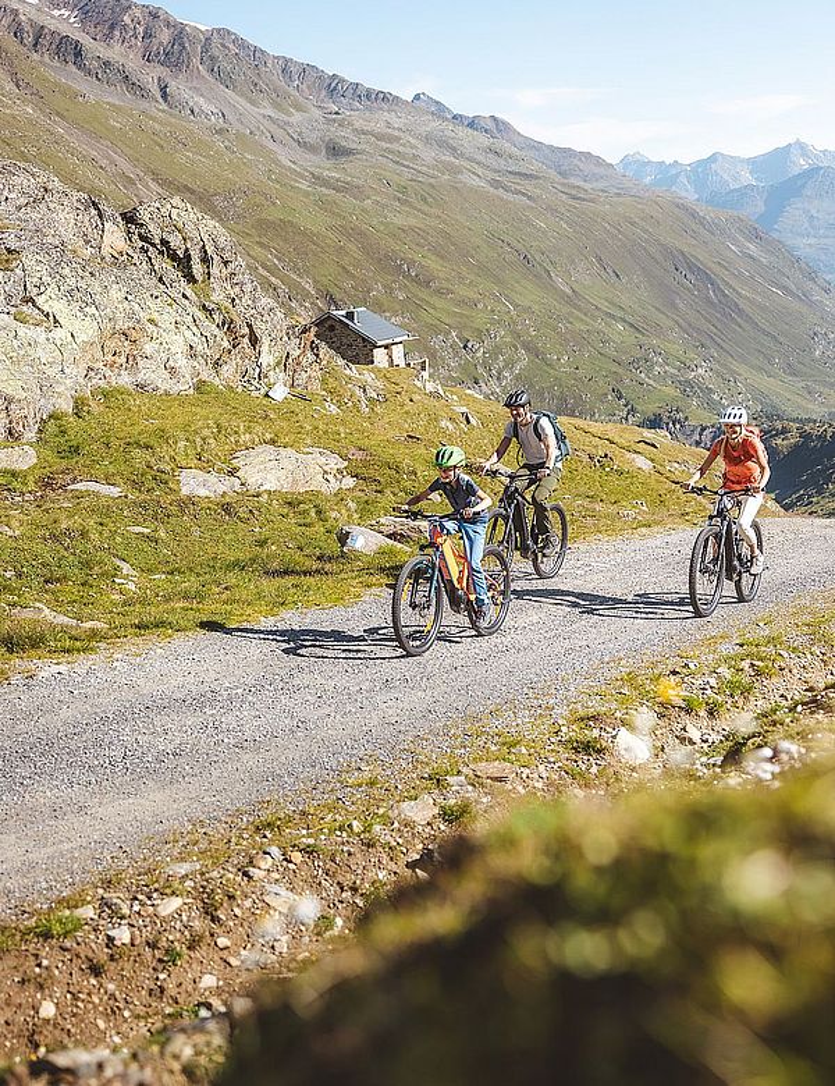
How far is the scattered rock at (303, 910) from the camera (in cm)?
651.6
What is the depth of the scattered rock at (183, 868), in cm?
697.3
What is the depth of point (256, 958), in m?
5.934
